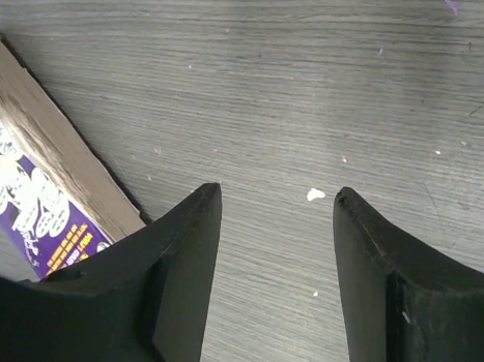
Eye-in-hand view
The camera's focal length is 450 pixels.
1. How big is the gap between the gripper tips and the purple paperback book?
(A) 23.9 centimeters
(B) 48.6 centimeters
(C) 5.8 centimeters
(D) 11.7 centimeters
(A)
